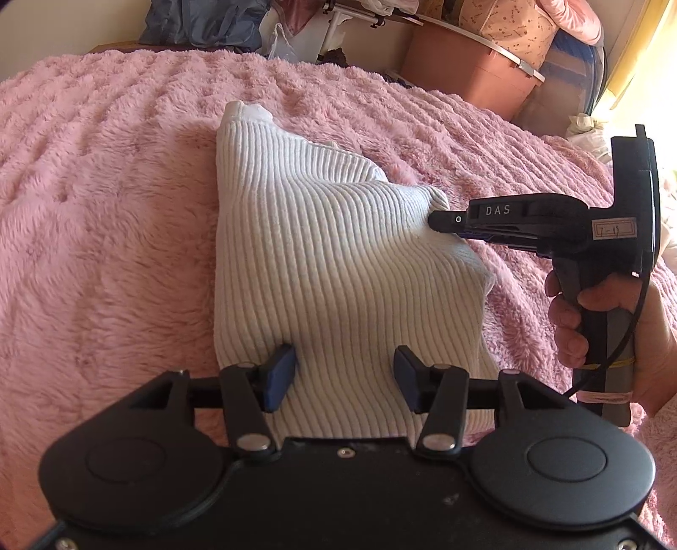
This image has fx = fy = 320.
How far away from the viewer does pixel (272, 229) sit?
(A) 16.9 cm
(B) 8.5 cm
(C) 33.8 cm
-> A
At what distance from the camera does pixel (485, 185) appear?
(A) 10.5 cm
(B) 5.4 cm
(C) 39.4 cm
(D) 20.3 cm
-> C
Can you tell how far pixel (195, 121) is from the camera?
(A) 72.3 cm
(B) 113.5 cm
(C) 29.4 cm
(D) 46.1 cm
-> C
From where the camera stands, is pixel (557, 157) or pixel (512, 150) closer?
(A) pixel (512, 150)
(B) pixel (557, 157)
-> A
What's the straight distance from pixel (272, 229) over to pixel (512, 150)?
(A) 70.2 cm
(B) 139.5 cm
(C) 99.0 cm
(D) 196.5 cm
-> A
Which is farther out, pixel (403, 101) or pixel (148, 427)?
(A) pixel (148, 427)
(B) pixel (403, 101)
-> B
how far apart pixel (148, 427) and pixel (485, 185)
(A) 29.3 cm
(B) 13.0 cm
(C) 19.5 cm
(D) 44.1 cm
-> D
